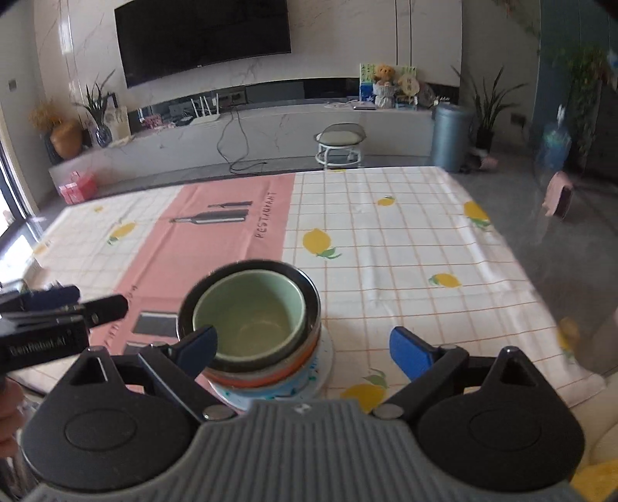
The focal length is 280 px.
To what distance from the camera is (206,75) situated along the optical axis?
1.609m

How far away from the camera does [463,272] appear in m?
0.405

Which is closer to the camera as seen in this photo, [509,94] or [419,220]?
[419,220]

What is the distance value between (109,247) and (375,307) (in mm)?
547

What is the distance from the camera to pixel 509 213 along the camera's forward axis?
122.4 cm

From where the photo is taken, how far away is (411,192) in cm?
59.1

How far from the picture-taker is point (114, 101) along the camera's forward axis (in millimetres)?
1644

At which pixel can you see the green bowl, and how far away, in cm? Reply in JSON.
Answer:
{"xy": [251, 309], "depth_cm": 27.4}

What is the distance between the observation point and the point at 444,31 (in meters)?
1.320

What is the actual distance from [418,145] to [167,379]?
1941 millimetres

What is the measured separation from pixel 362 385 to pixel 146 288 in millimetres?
361

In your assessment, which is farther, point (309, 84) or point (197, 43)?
point (309, 84)

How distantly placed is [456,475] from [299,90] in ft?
6.792

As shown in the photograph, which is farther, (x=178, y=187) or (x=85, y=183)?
(x=85, y=183)

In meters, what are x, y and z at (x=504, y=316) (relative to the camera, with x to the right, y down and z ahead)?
(0.284, 0.080, 0.334)

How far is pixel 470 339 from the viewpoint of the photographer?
1.046 feet

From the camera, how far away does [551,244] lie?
3.348 feet

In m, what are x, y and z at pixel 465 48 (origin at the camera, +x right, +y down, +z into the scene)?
(1.126, -1.476, 1.375)
